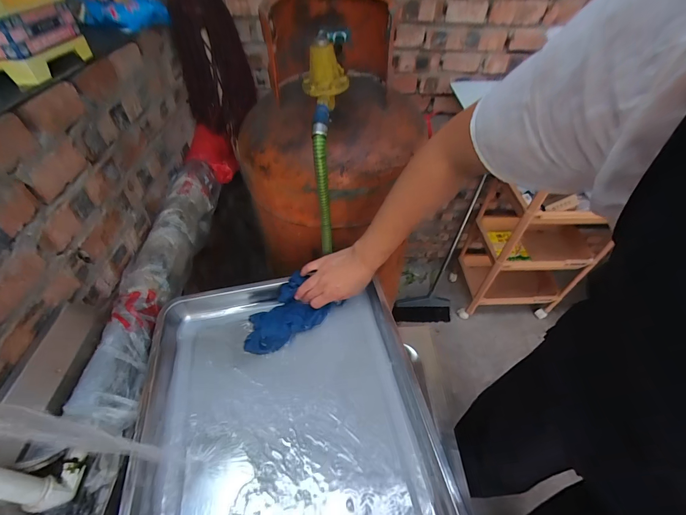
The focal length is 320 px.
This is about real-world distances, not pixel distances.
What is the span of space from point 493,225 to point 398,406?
3.352ft

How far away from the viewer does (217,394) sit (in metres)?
0.493

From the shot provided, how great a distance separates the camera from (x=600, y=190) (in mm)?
238

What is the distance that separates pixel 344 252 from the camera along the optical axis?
1.762 ft

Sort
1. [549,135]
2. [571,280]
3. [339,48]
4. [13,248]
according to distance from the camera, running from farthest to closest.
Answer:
[571,280] → [339,48] → [13,248] → [549,135]

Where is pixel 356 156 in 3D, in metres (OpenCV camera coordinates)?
(0.023, -0.172, 0.539)

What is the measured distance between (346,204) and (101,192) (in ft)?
1.474

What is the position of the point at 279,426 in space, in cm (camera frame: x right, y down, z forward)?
(-9.2, 24.7, 46.5)

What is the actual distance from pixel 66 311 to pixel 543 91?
64.1 centimetres

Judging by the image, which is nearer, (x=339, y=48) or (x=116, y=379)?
(x=116, y=379)

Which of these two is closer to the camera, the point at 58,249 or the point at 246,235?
the point at 58,249

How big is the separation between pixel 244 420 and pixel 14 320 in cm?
33.4

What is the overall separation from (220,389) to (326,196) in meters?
0.341

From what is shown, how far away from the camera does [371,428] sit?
460 millimetres

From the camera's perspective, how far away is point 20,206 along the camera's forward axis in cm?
43.0

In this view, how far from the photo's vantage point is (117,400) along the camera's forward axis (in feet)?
1.467

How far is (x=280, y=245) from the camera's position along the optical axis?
0.697 m

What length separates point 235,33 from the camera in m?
0.893

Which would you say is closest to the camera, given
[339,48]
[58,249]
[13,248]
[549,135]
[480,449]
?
[549,135]

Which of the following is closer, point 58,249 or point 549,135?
point 549,135

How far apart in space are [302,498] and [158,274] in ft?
1.447

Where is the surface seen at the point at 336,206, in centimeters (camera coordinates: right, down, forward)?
(-1.1, -9.1, 57.2)

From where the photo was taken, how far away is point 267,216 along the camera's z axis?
2.153 ft
